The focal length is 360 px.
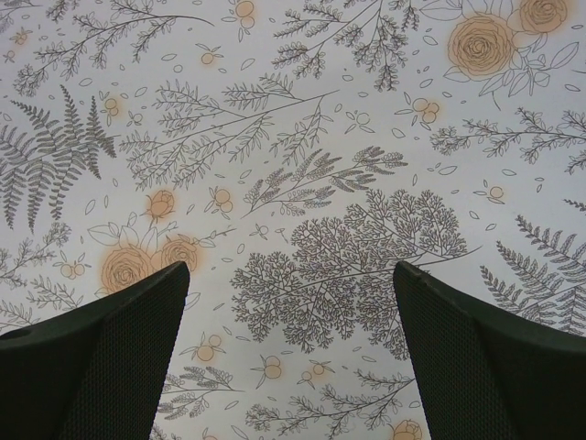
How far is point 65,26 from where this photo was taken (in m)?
0.266

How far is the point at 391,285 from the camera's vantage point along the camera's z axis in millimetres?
227

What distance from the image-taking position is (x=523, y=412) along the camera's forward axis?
6.6 centimetres

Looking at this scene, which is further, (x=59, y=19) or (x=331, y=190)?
(x=59, y=19)

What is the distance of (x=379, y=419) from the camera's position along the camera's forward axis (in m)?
0.225

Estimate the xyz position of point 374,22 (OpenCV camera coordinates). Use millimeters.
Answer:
(53, -132, 233)

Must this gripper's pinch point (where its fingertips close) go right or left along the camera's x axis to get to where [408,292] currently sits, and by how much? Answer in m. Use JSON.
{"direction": "right", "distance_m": 0.043}

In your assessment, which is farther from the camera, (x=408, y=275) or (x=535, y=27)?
(x=535, y=27)

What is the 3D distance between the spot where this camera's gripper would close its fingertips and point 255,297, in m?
0.098

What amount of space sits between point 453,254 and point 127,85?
25.1 cm

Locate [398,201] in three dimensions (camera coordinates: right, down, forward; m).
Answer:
(0.067, -0.014, 0.228)

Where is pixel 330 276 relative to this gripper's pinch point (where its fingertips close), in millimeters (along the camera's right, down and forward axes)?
(25, 15, 83)

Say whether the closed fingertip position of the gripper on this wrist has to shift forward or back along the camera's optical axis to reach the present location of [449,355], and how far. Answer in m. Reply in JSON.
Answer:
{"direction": "back", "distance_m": 0.053}

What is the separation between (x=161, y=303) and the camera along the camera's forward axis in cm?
11.9

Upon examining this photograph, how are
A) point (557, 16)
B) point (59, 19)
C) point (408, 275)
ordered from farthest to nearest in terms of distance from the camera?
point (59, 19) > point (557, 16) > point (408, 275)

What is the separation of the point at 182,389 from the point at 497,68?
0.961 feet

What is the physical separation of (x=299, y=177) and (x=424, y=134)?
84 mm

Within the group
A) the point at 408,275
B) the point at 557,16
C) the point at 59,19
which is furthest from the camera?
the point at 59,19

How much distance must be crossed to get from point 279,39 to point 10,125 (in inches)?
8.40

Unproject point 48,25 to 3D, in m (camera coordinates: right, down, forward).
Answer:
(-0.184, -0.149, 0.268)

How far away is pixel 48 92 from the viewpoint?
0.873ft

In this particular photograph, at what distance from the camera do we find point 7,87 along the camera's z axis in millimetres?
271

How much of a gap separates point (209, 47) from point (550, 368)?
10.29 inches

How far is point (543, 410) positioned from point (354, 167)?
18.5cm

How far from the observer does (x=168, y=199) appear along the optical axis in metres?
0.250

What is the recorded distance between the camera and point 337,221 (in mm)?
233
